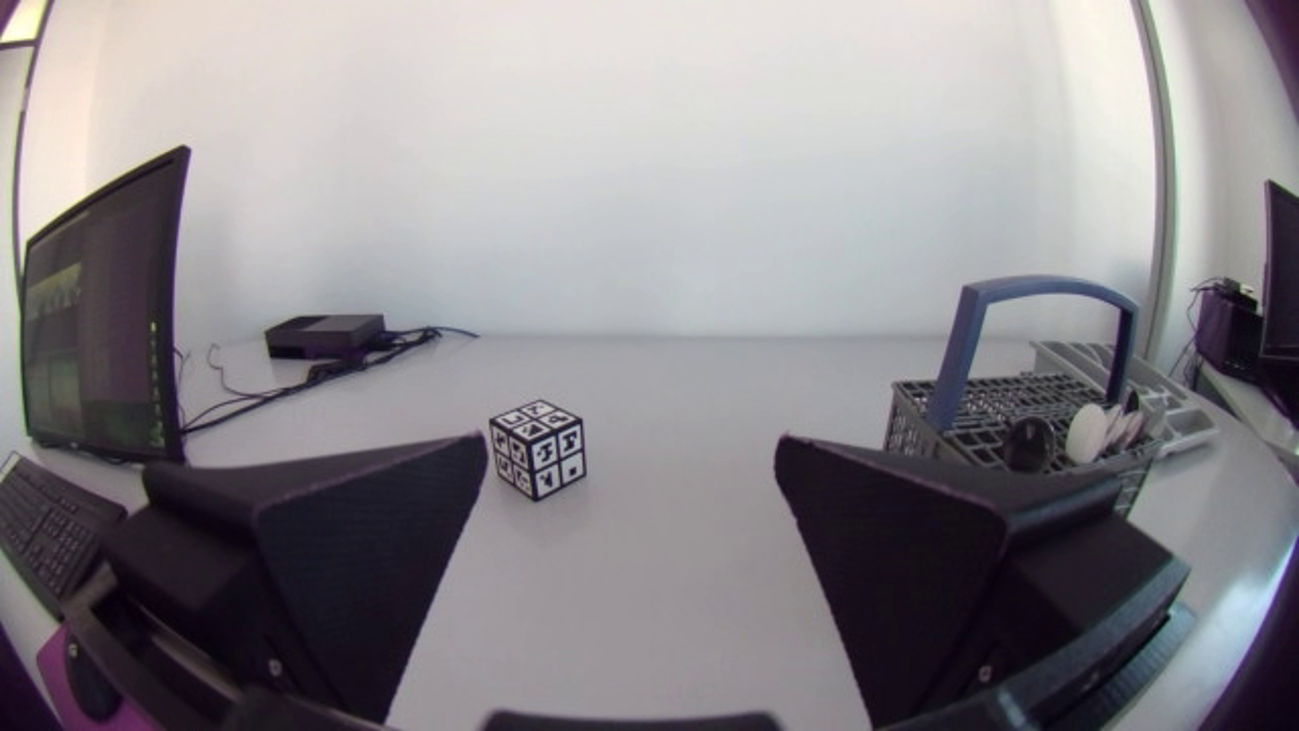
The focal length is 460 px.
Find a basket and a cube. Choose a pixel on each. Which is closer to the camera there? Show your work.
Basket: at (954, 413), depth ≈ 22.3 cm
Cube: at (538, 437), depth ≈ 36.1 cm
Depths: 22.3 < 36.1
Closer: basket
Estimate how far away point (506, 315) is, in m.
0.827
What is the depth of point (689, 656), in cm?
22.0
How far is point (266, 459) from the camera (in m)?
0.388
